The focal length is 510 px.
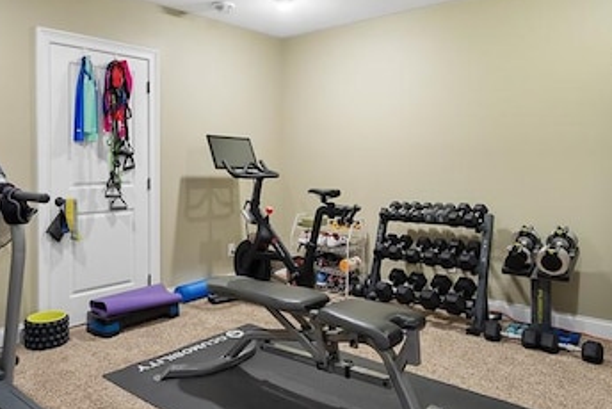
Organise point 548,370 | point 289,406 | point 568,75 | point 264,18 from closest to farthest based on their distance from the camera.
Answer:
point 289,406, point 548,370, point 568,75, point 264,18

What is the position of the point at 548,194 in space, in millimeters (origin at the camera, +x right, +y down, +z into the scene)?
(1872, -92, 4098)

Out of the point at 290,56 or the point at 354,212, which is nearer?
the point at 354,212

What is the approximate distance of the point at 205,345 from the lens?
358cm

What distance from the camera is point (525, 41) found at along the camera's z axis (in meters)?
4.09

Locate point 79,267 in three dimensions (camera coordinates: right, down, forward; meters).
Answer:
(-1.82, 0.50, 3.94)

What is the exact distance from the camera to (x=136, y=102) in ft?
14.0

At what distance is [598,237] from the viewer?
392 centimetres

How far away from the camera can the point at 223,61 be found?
500 centimetres

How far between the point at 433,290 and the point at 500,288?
0.62 meters

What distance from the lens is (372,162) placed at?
5.04 metres

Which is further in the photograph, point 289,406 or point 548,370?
point 548,370

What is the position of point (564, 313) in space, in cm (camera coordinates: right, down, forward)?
(195, 81, 408)

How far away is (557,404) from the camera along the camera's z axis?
2.85 meters

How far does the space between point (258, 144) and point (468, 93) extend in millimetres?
2218

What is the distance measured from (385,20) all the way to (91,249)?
11.2 feet

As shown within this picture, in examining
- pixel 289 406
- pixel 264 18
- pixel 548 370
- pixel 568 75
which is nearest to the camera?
pixel 289 406

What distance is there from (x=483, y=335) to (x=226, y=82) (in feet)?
10.7

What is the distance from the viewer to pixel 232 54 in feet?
16.7

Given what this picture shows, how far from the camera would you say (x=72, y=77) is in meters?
3.78

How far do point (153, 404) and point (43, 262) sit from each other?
1.65 metres

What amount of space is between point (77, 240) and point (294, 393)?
2.16 m

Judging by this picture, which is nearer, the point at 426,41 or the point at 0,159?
the point at 0,159
